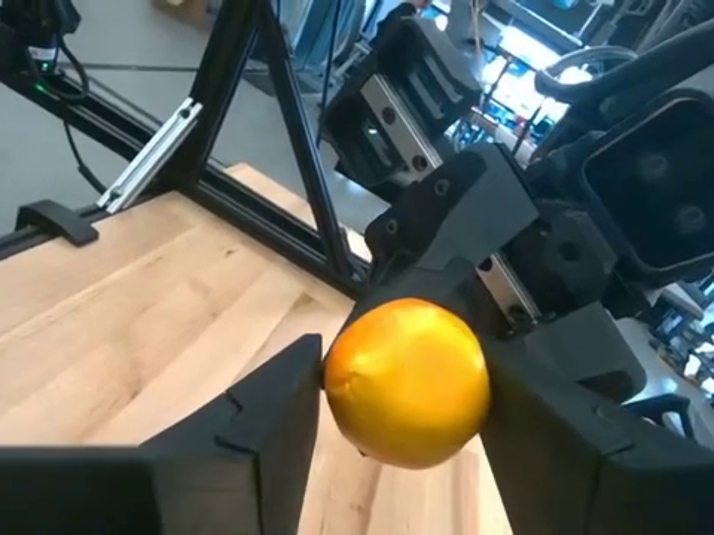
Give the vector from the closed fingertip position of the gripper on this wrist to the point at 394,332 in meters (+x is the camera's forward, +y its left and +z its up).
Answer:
(-0.015, 0.004, 0.007)

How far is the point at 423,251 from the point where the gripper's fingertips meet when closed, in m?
0.04

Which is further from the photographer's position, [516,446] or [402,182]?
[402,182]

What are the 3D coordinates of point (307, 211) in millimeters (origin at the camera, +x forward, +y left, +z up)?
(707, 73, 81)

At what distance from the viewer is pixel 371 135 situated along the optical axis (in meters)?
0.19

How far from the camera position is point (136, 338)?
1.225ft

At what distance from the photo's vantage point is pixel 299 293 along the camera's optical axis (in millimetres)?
540

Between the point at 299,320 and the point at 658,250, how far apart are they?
0.39 meters

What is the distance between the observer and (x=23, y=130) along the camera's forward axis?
2.12 metres

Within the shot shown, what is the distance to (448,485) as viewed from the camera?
0.41 m

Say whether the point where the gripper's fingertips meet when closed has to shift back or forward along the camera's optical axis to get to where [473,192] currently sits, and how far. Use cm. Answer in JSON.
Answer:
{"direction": "forward", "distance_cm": 3.7}

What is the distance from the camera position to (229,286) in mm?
485

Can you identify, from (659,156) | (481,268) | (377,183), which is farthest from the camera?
(377,183)

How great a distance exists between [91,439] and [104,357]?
2.69 inches

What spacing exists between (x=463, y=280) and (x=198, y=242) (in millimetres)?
431

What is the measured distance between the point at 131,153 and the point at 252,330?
29.1cm

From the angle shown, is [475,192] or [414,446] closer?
[414,446]

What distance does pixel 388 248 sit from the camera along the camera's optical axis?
17.0 cm

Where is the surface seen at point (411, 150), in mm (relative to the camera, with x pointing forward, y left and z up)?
(177, -20, 43)

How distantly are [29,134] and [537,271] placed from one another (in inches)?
99.39

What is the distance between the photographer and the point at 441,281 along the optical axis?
13.5cm

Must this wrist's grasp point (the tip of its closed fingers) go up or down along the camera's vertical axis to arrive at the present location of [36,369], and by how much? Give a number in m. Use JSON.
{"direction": "down", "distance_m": 0.047}

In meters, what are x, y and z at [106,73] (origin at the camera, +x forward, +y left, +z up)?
(3.101, 1.609, 1.246)

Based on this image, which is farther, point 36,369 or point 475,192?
point 36,369

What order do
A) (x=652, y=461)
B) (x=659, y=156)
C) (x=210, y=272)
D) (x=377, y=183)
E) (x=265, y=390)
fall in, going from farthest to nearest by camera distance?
(x=210, y=272)
(x=377, y=183)
(x=659, y=156)
(x=265, y=390)
(x=652, y=461)

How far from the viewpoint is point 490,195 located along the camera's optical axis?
0.15 metres

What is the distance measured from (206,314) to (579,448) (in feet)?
1.34
